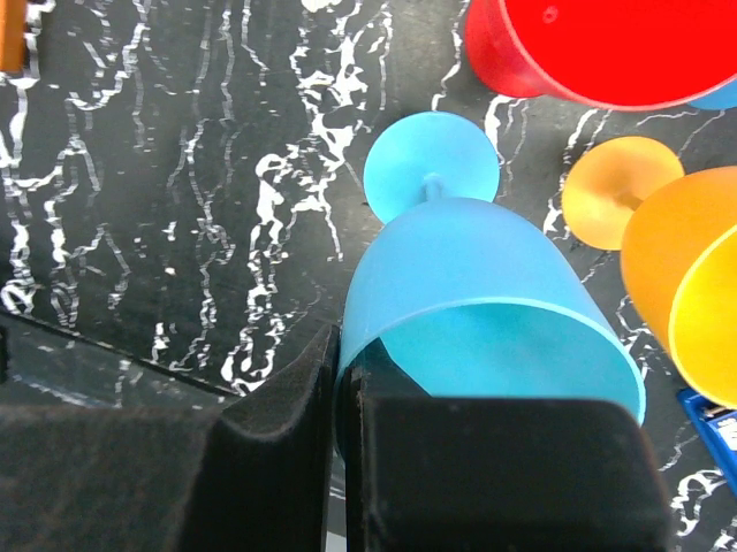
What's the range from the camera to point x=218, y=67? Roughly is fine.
Around 30 cm
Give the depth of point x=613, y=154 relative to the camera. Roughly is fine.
Around 28 cm
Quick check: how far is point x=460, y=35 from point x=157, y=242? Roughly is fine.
Around 26 cm
